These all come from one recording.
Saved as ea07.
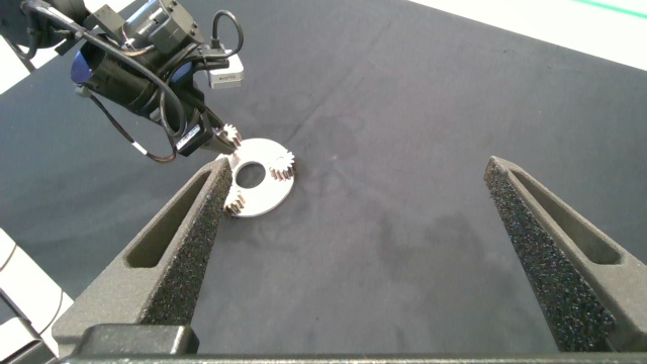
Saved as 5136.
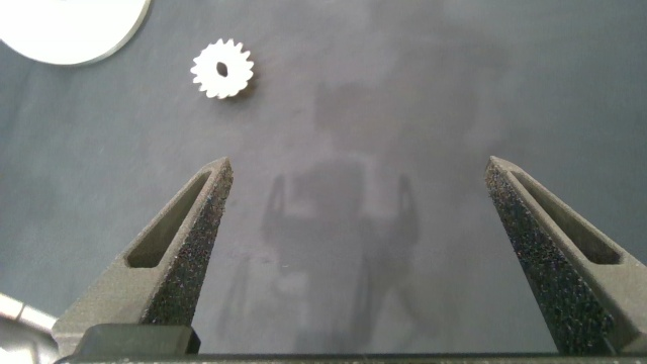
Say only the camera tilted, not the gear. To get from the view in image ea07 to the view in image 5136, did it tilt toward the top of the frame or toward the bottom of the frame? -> toward the bottom of the frame
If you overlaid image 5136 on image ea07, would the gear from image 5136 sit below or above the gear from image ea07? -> above
